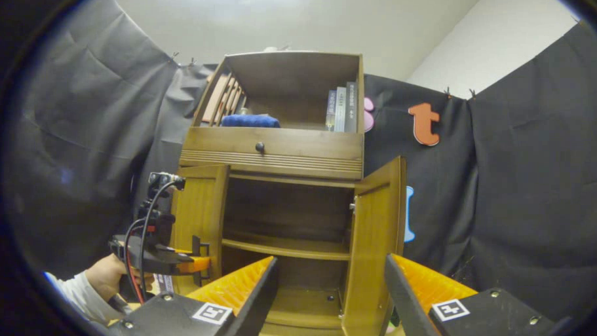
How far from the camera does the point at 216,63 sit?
1126 mm

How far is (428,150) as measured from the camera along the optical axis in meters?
0.953

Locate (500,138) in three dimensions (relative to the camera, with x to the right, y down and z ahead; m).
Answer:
(1.026, -0.186, 0.693)

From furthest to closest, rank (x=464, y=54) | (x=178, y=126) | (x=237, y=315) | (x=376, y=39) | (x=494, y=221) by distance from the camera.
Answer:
(x=376, y=39)
(x=464, y=54)
(x=178, y=126)
(x=494, y=221)
(x=237, y=315)

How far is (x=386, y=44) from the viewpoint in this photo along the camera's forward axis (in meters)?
1.924

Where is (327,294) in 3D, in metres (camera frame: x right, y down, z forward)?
(0.097, 0.585, 0.708)

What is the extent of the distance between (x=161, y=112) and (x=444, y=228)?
1.583 meters

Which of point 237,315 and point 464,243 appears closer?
point 237,315

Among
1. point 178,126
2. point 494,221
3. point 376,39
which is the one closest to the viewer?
point 494,221

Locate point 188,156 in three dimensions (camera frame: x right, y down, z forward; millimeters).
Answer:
(-346, -40, 592)

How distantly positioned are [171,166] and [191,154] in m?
0.364

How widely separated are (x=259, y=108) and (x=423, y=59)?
2346mm

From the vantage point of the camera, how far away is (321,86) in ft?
3.068

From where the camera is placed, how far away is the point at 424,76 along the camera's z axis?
1908mm

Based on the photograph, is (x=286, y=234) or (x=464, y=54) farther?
(x=464, y=54)

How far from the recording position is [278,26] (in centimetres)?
185.7

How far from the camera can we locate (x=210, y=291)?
0.097m

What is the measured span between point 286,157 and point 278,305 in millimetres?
582

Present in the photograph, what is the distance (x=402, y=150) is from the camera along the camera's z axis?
38.27 inches

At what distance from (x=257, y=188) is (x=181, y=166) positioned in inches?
14.99

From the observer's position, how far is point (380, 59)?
220.4 cm

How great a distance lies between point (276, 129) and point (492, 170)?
1046mm

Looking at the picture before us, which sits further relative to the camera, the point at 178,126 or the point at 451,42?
the point at 451,42
